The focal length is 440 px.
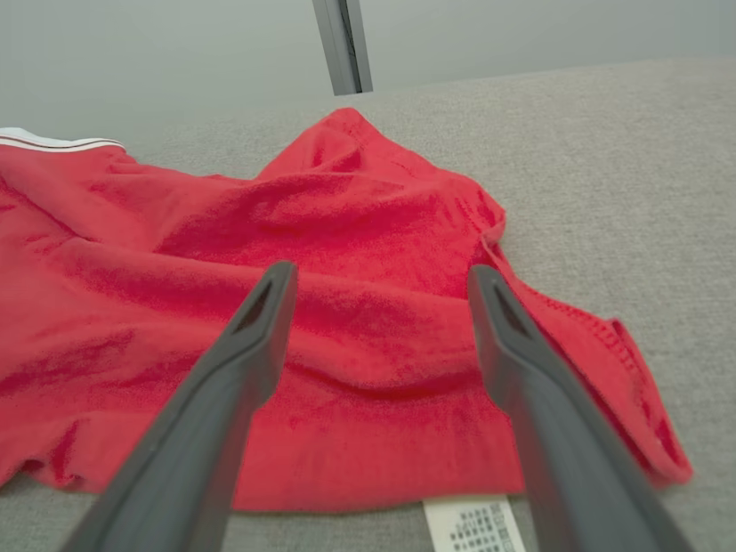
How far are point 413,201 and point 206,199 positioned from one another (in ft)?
0.320

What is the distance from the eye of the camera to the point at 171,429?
0.214 ft

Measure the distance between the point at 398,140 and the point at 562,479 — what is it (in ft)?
0.854

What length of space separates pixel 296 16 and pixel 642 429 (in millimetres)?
656

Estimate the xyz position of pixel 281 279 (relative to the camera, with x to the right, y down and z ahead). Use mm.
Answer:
(-19, 0, 96)

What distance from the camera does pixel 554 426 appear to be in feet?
0.224

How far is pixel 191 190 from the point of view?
0.214 meters

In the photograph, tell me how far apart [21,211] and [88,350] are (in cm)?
16.3

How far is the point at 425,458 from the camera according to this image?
0.135 m

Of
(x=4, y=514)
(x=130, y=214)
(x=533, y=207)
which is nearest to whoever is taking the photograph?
(x=4, y=514)

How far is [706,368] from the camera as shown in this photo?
147 mm

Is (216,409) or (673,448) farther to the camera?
(673,448)

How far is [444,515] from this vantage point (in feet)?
0.428

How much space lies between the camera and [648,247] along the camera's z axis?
18.7 cm

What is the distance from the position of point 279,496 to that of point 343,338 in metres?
0.053

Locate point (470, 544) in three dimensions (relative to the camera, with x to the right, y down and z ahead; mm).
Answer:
(29, 76, 125)

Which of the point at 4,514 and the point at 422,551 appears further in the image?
the point at 4,514

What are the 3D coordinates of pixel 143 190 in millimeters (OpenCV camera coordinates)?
(-122, -47, 238)

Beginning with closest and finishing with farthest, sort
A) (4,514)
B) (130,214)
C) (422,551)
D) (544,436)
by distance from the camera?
(544,436)
(422,551)
(4,514)
(130,214)

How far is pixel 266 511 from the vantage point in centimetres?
14.1

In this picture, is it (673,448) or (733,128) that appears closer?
(673,448)

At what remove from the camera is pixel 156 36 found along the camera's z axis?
63.9 cm

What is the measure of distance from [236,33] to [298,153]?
0.479 m
